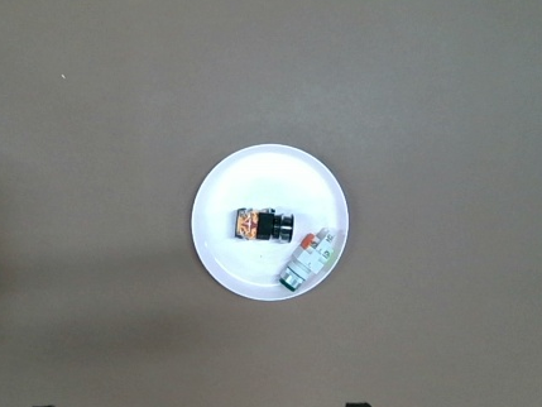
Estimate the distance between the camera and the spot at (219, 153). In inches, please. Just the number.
23.0
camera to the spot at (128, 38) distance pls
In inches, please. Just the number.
22.4
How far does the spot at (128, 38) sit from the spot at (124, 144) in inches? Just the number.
4.8
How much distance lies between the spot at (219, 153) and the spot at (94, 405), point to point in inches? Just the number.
13.8
